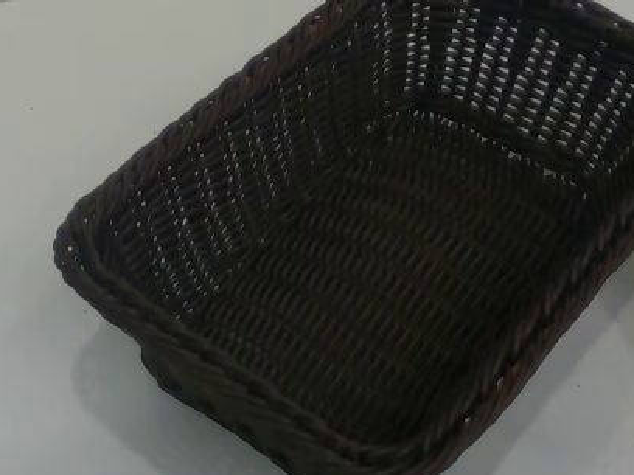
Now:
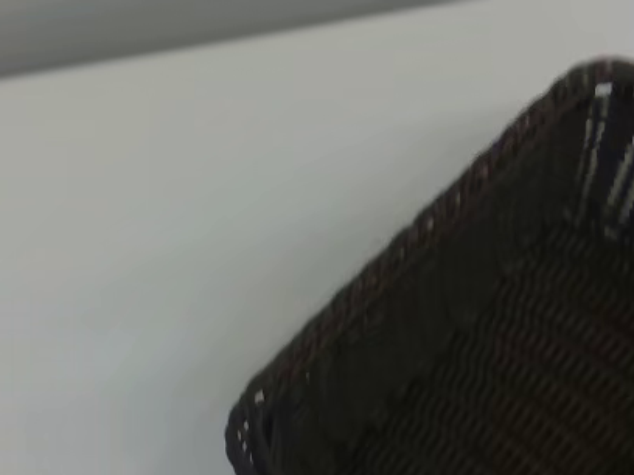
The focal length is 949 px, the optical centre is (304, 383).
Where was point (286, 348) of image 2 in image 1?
[117, 173]
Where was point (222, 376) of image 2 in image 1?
hidden
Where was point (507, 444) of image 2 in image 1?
[355, 298]
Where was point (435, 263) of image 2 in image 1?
[271, 113]
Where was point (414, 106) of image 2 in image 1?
[260, 30]
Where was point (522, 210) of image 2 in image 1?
[359, 87]
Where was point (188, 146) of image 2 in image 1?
[39, 68]
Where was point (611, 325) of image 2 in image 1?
[452, 194]
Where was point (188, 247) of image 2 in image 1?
[37, 151]
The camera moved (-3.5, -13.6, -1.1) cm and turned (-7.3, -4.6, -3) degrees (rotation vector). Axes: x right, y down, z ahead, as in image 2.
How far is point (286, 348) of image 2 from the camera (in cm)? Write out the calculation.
In image 1: (117, 173)
Lens distortion: small
With the camera's turn undone = (117, 173) rotated by (7.3, 4.6, 3) degrees = (204, 37)
Disparity in y = 37 − 348 = -311 px
Pixels from centre = 37 − 383 = -346 px
Depth = (focal length × move down − pixels from centre × move ahead) / disparity = (949 × (-13.6) − (-346) × (-1.1)) / (-311) = (-12906.4 − 380.6) / (-311) = -13287 / (-311) = 42.7 cm
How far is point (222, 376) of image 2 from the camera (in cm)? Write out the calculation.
In image 1: hidden, so can't triangulate
Depth by eye ≈ 53.0 cm
